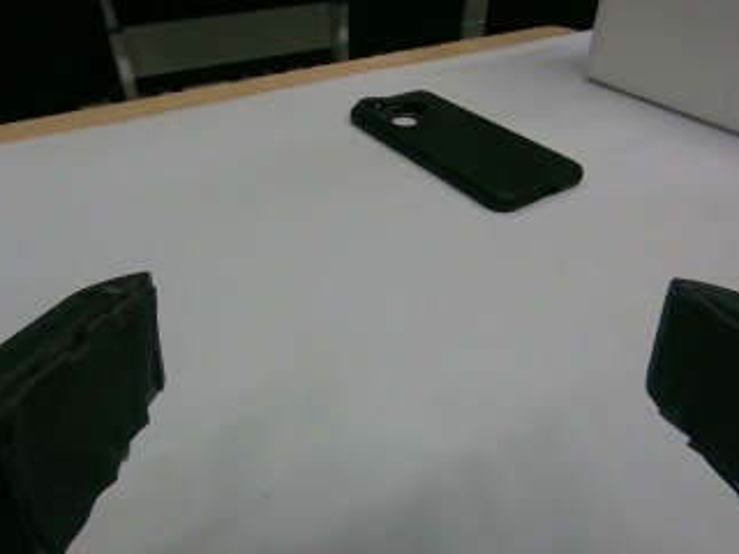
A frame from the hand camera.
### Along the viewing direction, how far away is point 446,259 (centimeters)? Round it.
25 cm

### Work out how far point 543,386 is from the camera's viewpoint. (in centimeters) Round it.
19 cm

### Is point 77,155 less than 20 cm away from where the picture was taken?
no

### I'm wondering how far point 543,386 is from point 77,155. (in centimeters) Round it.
31 cm

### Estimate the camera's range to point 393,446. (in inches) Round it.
7 in

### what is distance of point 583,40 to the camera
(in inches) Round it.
23 in

